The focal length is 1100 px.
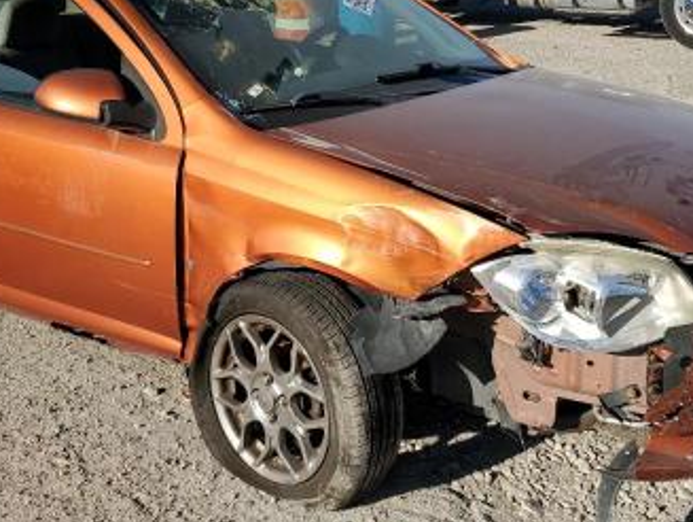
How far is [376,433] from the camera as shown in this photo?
3.06m

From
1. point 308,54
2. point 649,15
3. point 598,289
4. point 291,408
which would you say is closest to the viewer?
point 598,289

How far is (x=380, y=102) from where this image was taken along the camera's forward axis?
142 inches

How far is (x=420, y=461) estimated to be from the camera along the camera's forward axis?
140 inches

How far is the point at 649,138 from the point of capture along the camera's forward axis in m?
3.44

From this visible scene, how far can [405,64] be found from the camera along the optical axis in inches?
159

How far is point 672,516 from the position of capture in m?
3.27

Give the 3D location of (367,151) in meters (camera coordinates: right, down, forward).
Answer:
(0.06, -0.31, 3.15)

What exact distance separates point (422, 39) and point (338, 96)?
820 millimetres

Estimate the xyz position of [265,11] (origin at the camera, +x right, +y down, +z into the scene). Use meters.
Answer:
(-0.29, -0.89, 3.88)

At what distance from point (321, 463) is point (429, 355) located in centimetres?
44

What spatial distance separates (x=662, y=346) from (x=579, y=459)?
979mm

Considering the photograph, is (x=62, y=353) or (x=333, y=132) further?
(x=62, y=353)

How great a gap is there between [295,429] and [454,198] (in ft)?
2.80

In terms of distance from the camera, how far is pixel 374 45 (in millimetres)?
4072

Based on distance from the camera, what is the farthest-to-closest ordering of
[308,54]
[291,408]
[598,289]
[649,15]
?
[649,15] > [308,54] > [291,408] > [598,289]

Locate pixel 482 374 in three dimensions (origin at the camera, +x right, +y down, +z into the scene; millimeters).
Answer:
(375, 313, 3075)

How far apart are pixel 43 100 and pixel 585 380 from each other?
6.15ft

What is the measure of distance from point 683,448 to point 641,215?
1.96ft

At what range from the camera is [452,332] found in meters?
3.09

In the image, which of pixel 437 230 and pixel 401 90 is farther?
pixel 401 90

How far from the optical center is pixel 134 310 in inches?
141

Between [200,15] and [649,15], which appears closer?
[200,15]
